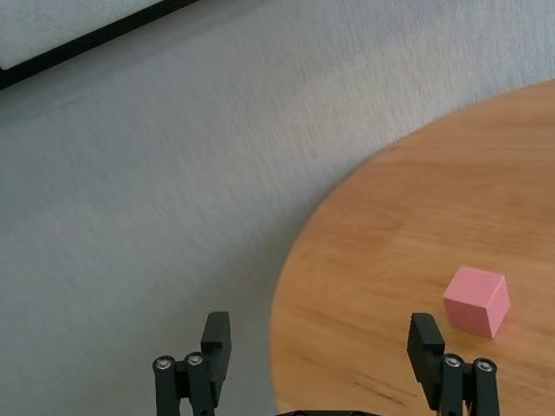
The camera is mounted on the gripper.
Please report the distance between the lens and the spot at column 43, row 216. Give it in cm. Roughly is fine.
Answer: ~47 centimetres
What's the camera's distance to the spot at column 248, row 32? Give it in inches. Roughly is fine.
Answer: ~18 inches
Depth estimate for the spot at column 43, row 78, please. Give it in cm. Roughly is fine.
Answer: ~42 centimetres
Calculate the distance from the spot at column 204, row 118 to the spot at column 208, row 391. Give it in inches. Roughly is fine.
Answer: ~15 inches
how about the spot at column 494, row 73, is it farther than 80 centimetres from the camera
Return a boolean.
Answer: False
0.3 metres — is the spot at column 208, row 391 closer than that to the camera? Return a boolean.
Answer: True
